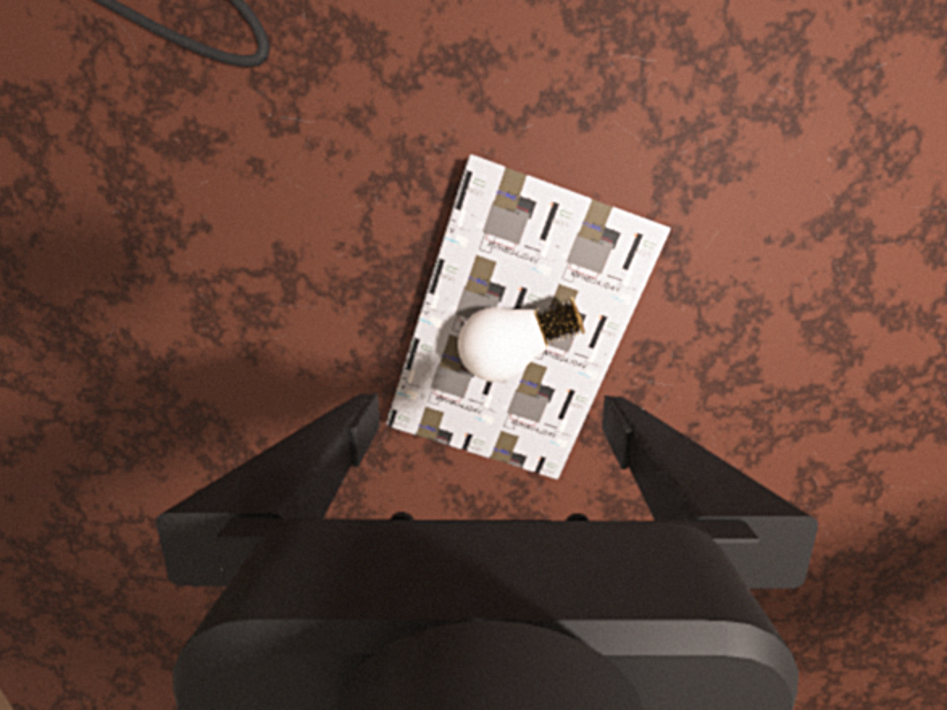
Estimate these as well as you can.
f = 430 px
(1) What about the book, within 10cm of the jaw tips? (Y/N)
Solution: N
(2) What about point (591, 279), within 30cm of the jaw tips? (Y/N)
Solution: Y
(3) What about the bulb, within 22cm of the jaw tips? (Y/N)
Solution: Y
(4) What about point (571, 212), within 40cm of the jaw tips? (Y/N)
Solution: Y
